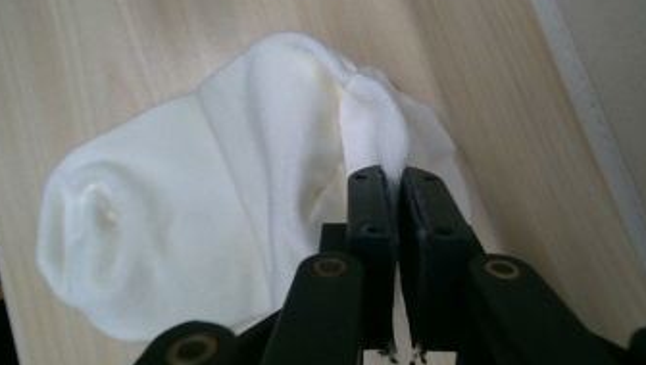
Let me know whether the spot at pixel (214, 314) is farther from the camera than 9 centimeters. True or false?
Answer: True.
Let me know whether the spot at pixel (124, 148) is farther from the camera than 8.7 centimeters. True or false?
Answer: True.
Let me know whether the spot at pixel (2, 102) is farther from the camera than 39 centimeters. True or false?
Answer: False.
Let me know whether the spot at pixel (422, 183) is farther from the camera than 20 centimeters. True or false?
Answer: False.
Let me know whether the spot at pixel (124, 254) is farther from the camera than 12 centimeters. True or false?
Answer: True.
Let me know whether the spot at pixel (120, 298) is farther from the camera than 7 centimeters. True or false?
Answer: True.
